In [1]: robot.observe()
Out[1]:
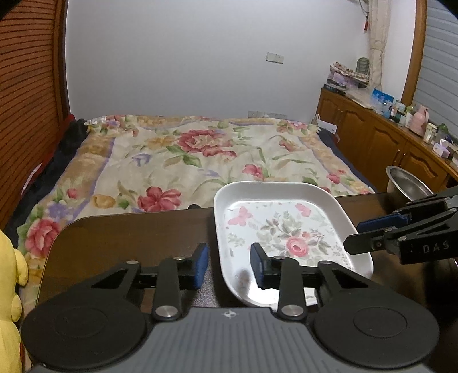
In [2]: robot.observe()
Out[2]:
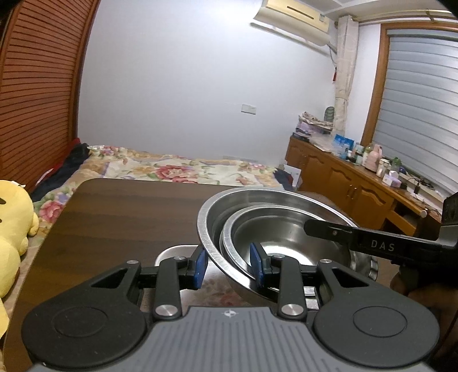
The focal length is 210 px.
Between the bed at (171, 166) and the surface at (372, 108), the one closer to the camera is the bed at (171, 166).
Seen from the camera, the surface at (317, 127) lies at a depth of 2.139 metres.
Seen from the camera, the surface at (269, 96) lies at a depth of 2.153 metres.
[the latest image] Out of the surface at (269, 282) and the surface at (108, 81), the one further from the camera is the surface at (108, 81).
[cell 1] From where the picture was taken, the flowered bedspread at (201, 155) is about 0.863 metres away.
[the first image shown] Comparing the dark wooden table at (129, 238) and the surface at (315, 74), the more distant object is the surface at (315, 74).
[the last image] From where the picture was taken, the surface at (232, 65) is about 1.903 metres away.
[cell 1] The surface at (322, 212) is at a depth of 0.248 metres.
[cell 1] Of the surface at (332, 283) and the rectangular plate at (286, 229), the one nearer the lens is the surface at (332, 283).
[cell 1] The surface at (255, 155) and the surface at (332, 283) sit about 0.884 metres from each other.
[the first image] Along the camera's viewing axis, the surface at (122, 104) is 1.587 metres out.
